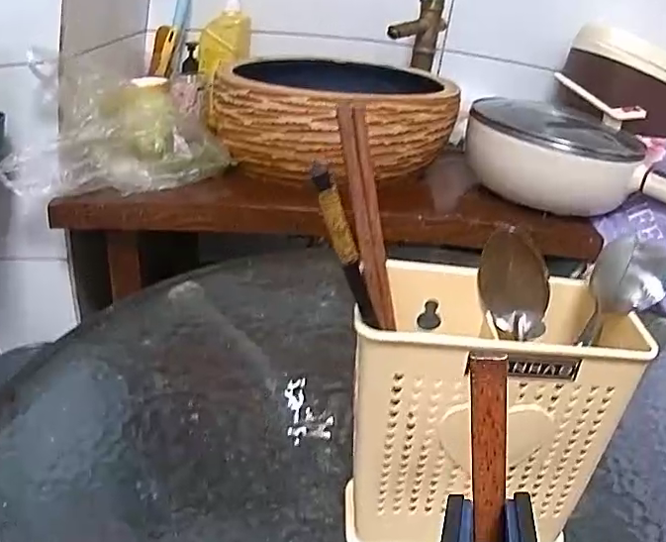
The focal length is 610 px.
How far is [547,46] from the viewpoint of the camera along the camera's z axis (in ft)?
3.755

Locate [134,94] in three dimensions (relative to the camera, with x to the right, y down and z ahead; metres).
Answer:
(-0.305, -0.262, 0.846)

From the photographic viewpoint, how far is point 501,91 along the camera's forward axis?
1189 millimetres

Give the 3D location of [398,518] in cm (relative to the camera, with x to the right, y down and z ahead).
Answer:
(3.2, 13.5, 31.3)

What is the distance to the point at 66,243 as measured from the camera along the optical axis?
88.7 centimetres

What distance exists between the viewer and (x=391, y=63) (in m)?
1.171

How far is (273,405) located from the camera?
450mm

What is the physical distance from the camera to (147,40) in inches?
44.58

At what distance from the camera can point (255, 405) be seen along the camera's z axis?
450mm

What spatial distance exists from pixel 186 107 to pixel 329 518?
0.801m

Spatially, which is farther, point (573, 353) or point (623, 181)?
point (623, 181)

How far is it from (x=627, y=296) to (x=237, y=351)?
32.7cm

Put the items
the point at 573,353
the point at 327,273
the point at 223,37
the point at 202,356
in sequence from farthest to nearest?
the point at 223,37, the point at 327,273, the point at 202,356, the point at 573,353

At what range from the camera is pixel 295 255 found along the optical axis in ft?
2.236

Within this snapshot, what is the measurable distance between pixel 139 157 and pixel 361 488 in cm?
67.0

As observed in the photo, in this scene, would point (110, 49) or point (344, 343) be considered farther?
point (110, 49)

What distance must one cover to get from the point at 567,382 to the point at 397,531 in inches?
5.30

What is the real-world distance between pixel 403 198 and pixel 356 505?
599mm

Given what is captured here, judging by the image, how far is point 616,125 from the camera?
0.871 m

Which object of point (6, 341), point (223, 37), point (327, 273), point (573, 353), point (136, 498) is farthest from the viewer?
point (223, 37)

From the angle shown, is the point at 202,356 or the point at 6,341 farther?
the point at 6,341

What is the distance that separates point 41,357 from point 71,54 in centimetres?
51.9

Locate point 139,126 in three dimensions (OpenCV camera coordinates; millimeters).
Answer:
(-286, -209, 829)
